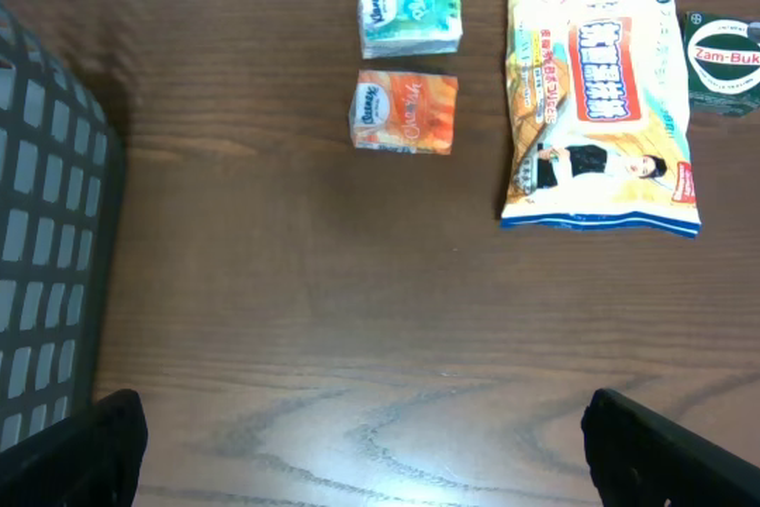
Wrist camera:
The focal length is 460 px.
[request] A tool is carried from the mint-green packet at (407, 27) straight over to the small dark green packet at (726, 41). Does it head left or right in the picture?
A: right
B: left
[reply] A
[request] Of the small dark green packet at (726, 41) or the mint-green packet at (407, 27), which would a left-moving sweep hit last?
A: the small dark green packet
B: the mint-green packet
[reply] B
